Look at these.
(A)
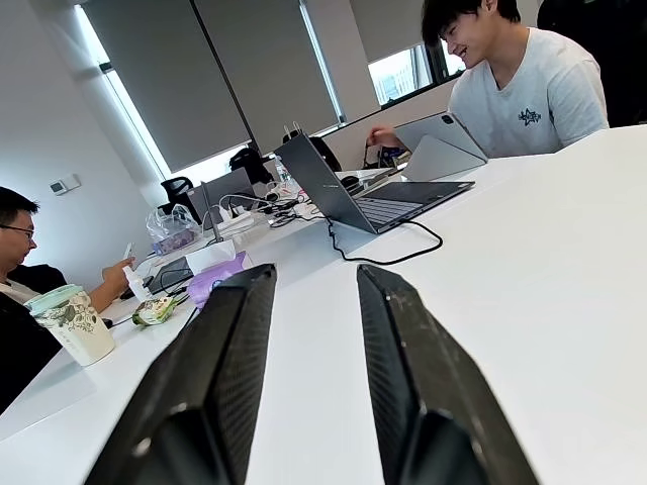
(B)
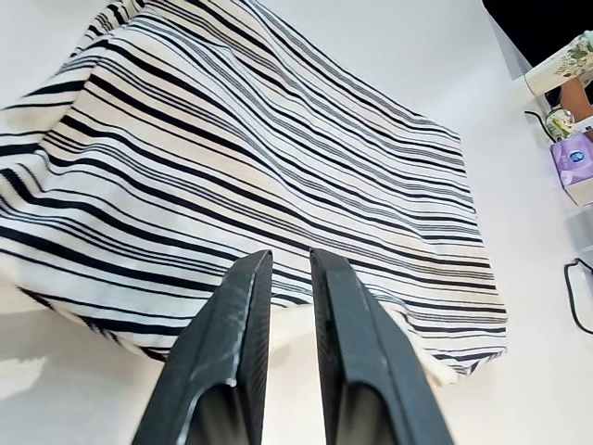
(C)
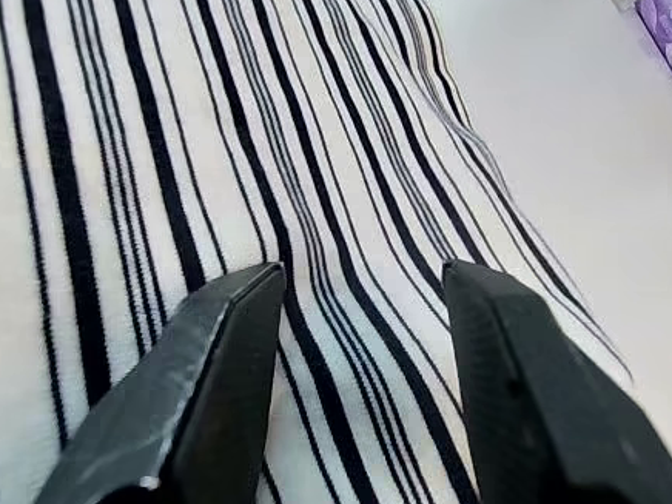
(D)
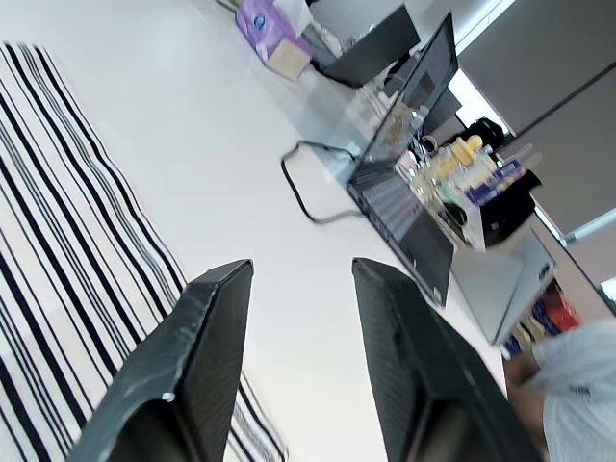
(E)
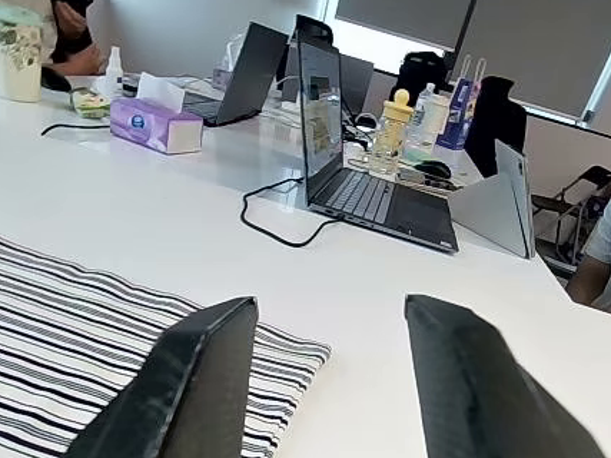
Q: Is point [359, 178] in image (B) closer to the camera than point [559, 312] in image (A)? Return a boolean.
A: True
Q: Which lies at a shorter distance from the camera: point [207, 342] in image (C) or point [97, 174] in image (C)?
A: point [207, 342] in image (C)
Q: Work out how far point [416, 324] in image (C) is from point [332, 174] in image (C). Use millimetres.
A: 49
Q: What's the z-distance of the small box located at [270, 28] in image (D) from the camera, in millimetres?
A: 518
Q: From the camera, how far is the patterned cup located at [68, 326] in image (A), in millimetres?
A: 531
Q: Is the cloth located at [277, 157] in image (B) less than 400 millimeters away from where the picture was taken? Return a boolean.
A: True
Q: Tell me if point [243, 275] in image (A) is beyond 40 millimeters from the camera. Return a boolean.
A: True
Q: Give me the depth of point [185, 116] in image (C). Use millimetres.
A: 115
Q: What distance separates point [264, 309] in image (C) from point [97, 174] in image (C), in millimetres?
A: 43
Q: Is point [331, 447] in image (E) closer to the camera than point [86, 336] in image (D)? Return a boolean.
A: False
